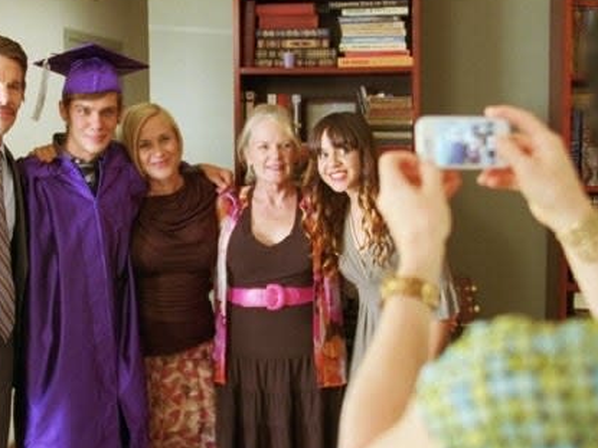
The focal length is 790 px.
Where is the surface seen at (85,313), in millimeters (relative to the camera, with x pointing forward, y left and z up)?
(2103, 573, -240)

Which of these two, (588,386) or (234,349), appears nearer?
(588,386)

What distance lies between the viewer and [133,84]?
16.7ft

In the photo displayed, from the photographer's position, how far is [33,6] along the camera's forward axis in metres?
4.05

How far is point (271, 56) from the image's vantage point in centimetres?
267

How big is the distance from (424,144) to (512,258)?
2.22 m

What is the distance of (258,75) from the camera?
2.81 meters

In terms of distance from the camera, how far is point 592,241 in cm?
90

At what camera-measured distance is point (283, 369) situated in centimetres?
221

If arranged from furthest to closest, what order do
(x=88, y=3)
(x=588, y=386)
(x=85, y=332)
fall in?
(x=88, y=3) → (x=85, y=332) → (x=588, y=386)

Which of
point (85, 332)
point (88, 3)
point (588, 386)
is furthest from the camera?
point (88, 3)

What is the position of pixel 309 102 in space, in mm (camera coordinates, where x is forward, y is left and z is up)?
(2896, -36, 440)

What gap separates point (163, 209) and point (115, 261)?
215 millimetres

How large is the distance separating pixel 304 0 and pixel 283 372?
1263 millimetres

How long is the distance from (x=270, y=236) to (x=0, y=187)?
0.74m

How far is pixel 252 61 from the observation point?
2.68m

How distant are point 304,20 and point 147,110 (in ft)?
2.30

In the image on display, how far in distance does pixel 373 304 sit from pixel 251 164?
21.6 inches

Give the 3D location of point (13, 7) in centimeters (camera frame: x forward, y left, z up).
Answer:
(389, 143, 108)

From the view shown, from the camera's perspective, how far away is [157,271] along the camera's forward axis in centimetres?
223

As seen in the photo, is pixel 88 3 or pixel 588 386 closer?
pixel 588 386

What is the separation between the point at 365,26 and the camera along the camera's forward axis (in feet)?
8.75
